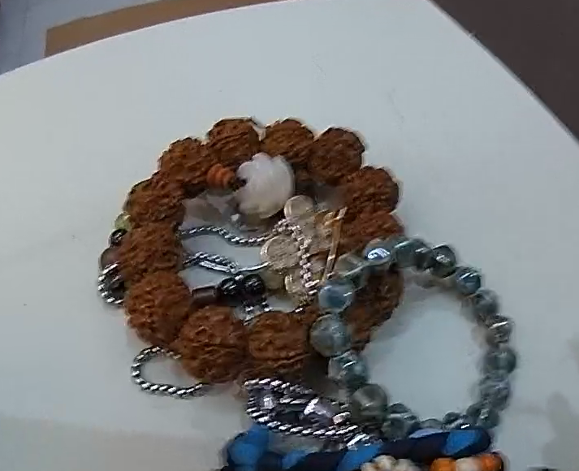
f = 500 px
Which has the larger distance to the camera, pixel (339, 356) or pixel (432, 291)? pixel (432, 291)
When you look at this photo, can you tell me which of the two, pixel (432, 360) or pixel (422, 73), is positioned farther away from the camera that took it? pixel (422, 73)
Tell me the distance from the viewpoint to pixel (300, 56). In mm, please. approximately 228 millimetres
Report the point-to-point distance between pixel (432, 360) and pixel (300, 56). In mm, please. approximately 156 millimetres
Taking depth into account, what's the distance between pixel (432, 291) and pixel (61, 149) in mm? approximately 153 millimetres
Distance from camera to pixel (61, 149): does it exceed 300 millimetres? no
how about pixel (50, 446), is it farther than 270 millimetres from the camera no
